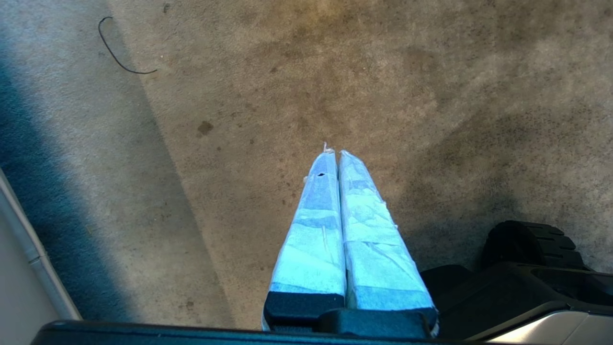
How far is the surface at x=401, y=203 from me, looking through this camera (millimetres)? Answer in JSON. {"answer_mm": 509}
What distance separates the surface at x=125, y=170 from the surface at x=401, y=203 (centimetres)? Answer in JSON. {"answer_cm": 46}
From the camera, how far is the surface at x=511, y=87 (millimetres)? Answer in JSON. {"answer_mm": 456}
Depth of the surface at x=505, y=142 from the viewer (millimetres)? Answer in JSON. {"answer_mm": 478}
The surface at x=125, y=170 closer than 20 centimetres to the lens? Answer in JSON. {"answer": false}
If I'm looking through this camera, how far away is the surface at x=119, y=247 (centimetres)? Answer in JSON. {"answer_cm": 55}
